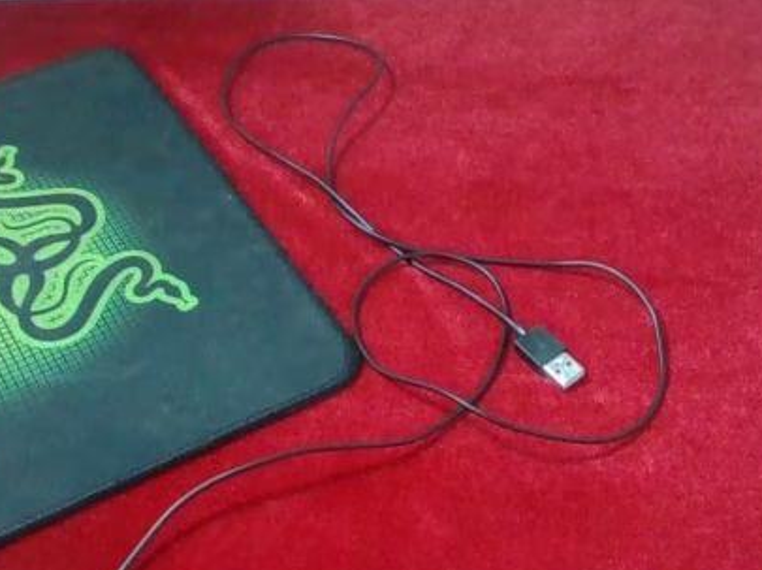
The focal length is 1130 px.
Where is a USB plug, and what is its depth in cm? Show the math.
Location: (540, 348)
Edge pixels: (525, 333), (574, 382)
Span in pixels = sqrt((574 - 525)**2 + (382 - 333)**2) = 69 px
Physical span ~ 3.0 cm
Depth = focal length * physical span / span in pixels = 1130 * 3.0 / 69 = 49.1 cm
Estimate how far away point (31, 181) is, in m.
0.550
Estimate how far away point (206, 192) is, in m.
0.539
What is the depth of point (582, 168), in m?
0.541
